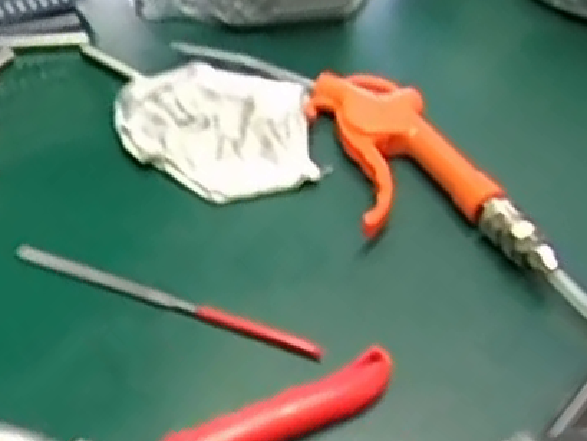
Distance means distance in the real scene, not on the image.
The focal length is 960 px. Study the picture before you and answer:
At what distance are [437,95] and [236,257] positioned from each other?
1.397 ft

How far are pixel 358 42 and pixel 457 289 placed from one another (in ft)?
1.43

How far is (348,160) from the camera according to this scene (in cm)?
56.0

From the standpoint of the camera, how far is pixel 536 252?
48.8 cm

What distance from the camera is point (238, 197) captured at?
0.53m

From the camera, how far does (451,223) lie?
1.727 ft

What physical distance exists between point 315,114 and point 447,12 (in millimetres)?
280

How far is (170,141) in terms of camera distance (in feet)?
1.78

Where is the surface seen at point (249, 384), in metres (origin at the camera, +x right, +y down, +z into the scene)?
(-0.021, 0.076, 0.445)

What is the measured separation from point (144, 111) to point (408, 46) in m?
0.36

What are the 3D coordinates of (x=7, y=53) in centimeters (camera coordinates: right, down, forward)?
(-17.6, -10.3, 61.4)

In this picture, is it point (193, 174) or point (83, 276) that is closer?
point (83, 276)

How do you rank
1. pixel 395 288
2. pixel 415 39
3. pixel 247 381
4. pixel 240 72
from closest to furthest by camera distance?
pixel 247 381, pixel 395 288, pixel 240 72, pixel 415 39

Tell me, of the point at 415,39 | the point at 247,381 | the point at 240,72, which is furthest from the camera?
the point at 415,39

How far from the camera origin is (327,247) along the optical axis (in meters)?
0.51

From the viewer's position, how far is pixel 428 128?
552 millimetres

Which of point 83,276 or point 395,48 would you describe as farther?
point 395,48

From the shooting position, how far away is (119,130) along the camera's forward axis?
1.821 ft

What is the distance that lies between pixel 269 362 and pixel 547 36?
16.51 inches

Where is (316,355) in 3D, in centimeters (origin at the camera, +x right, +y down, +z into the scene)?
(1.1, 6.3, 44.8)

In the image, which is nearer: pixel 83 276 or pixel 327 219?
pixel 83 276

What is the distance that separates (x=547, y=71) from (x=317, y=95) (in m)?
0.27

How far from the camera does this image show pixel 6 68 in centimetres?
60.7
